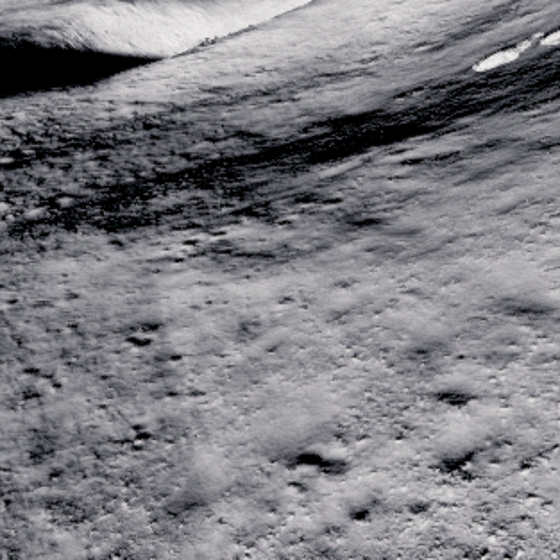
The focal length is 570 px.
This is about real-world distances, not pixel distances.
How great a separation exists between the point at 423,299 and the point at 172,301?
22.7 ft

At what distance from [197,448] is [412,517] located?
13.3ft

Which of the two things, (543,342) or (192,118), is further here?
(192,118)

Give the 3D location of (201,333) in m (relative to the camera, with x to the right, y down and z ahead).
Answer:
(-1.64, 1.03, 13.13)

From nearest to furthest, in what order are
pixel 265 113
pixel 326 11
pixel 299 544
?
pixel 299 544
pixel 265 113
pixel 326 11

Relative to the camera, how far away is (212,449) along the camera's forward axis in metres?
10.1

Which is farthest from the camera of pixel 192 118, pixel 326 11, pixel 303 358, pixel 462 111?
pixel 326 11

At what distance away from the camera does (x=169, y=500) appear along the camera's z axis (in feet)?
31.6

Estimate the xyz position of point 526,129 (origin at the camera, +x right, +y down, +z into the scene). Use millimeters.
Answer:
(6616, -4019, 14241)

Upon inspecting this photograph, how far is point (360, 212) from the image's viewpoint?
14777 millimetres

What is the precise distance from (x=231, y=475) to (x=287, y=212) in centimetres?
896

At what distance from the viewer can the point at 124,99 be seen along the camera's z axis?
4464 cm

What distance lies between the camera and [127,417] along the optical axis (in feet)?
38.4

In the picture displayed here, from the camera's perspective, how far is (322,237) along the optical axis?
1444cm

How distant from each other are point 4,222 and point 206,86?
21.1 m

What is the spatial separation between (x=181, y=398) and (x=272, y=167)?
1225cm

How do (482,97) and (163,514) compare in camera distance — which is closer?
(163,514)

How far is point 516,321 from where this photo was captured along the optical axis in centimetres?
903

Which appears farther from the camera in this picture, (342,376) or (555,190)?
(555,190)

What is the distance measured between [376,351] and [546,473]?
353 cm

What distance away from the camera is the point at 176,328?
45.4 feet

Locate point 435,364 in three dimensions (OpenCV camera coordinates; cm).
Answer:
(248, 125, 915)

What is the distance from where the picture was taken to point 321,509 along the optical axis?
821 centimetres
